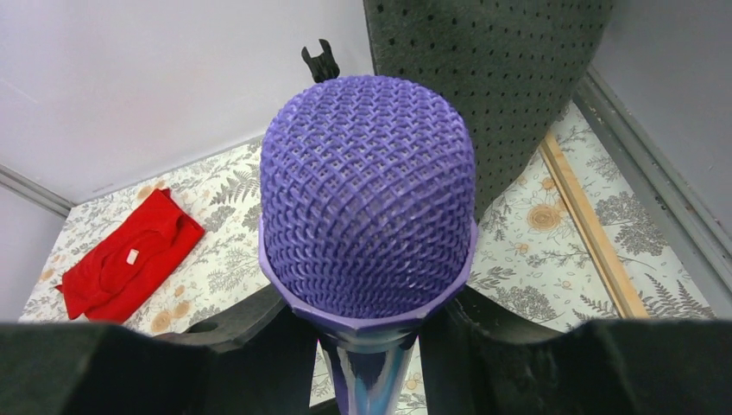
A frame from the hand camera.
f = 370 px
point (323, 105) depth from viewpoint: 62 millimeters
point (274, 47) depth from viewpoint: 667 millimeters
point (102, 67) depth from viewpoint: 659 millimeters
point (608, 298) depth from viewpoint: 409 millimeters
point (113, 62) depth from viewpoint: 653 millimeters
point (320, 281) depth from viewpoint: 67 millimeters
